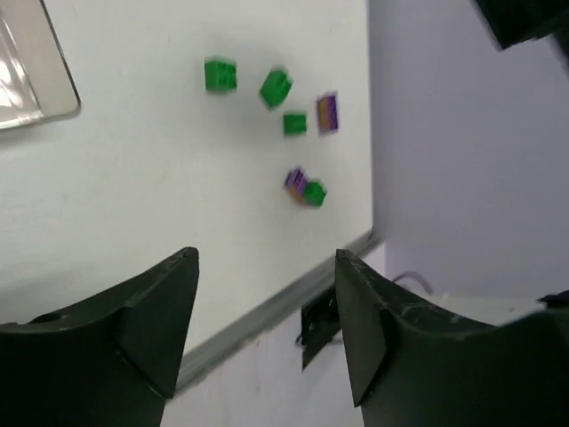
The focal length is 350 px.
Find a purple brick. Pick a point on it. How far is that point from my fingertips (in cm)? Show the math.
Where the fingertips would meet: at (265, 256), depth: about 14.9 cm
Purple brick: at (327, 112), depth: about 58.3 cm
Forward = object depth - fingertip depth = 58.3 - 14.9 = 43.4 cm
Right of the fingertips: about 8.9 cm
Down from the fingertips: about -19.1 cm
Distance = sqrt(forward^2 + right^2 + down^2) = sqrt(43.4^2 + 8.9^2 + (-19.1)^2) = 48.2 cm
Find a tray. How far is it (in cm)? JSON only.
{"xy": [40, 89], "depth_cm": 26.6}
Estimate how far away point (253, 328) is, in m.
0.505
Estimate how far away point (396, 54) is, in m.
0.764
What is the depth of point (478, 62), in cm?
68.4
